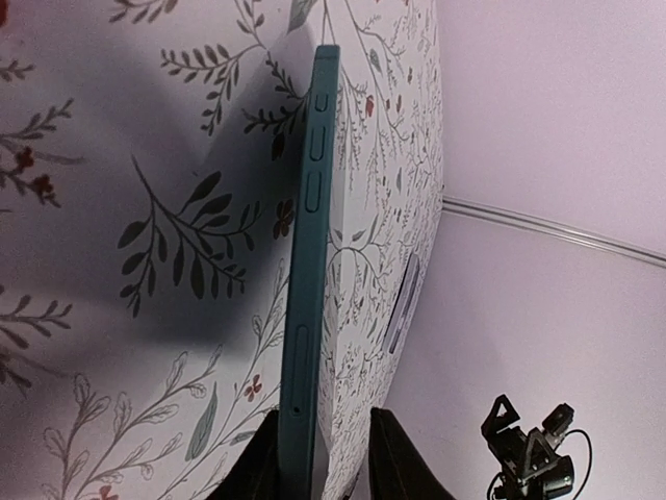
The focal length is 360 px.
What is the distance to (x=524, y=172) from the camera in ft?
2.075

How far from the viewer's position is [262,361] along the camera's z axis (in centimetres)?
15.6

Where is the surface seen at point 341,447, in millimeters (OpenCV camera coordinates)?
(15, 261, 408)

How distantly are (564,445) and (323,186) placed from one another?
94.5 cm

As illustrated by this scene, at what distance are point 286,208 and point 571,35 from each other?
0.418 metres

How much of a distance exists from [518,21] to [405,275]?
37.2 cm

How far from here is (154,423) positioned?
94 mm

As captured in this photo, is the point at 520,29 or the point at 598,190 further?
the point at 598,190

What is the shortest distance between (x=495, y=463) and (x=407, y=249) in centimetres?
63.0

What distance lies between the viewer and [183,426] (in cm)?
10.8

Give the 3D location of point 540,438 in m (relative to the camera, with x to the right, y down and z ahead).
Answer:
(0.291, 0.267, 0.381)

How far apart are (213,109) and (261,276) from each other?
0.070 m

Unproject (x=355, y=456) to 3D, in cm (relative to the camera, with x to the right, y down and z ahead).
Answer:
(4.7, 39.2, 57.7)

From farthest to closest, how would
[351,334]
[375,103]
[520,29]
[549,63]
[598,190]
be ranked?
1. [598,190]
2. [549,63]
3. [520,29]
4. [351,334]
5. [375,103]

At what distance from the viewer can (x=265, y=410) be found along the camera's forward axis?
0.170m

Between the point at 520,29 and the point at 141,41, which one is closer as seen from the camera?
the point at 141,41

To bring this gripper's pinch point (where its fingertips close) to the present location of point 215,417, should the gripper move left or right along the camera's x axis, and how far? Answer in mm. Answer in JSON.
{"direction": "left", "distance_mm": 46}

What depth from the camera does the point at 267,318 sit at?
0.150 meters

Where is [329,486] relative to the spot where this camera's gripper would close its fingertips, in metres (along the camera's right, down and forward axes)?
(-0.001, 0.287, 0.325)

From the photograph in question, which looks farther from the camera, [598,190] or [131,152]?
[598,190]

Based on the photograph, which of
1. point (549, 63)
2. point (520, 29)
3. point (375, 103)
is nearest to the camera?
point (375, 103)

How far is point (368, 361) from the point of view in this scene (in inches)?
16.02

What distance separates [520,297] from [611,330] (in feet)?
0.900

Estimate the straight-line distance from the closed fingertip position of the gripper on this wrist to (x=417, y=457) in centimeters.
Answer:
3.3

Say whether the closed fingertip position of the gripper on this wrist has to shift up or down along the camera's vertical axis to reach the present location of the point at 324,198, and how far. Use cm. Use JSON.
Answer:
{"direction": "up", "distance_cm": 6.3}

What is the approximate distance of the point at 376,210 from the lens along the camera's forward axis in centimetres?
27.1

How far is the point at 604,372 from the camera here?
0.659 metres
